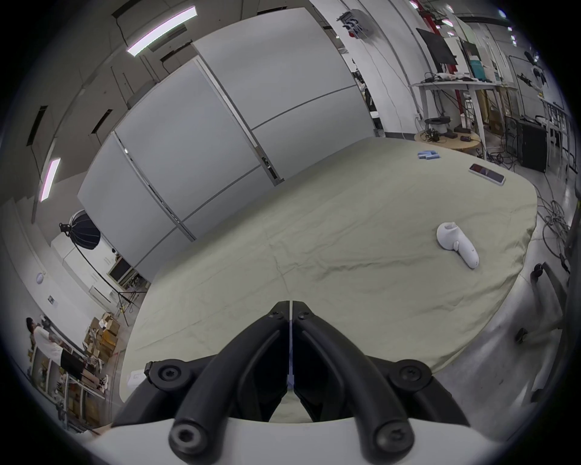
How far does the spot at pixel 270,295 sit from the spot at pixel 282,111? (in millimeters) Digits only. 1423
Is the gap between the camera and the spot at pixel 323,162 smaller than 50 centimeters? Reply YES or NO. NO
